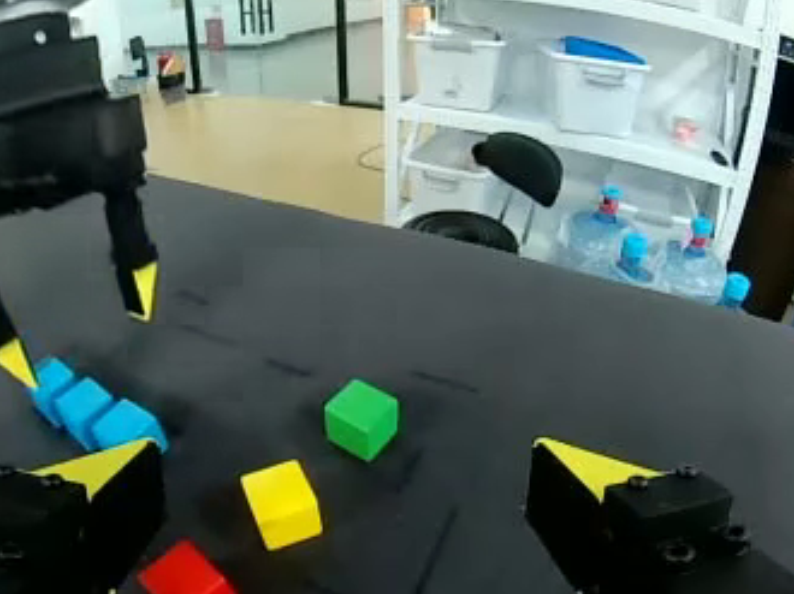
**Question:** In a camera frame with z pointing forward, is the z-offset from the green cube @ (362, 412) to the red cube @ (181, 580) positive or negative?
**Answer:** Negative

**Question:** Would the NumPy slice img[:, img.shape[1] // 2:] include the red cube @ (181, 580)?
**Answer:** No

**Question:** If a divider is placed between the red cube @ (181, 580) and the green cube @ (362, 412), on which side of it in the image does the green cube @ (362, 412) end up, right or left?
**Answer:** Right

